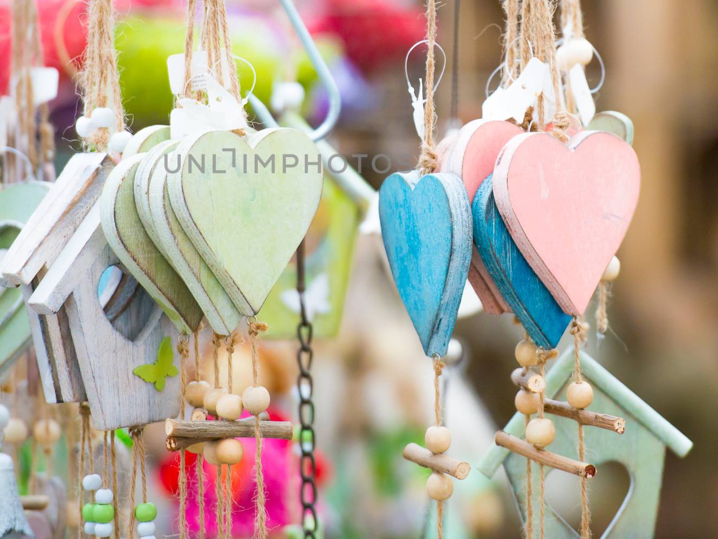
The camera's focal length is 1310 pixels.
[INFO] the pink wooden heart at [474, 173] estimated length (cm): 7.7
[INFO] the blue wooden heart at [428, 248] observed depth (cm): 50.5
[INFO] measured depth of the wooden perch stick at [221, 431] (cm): 51.1
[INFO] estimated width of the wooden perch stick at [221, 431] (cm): 0.7
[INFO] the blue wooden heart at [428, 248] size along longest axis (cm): 7.1
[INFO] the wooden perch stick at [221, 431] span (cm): 4.9
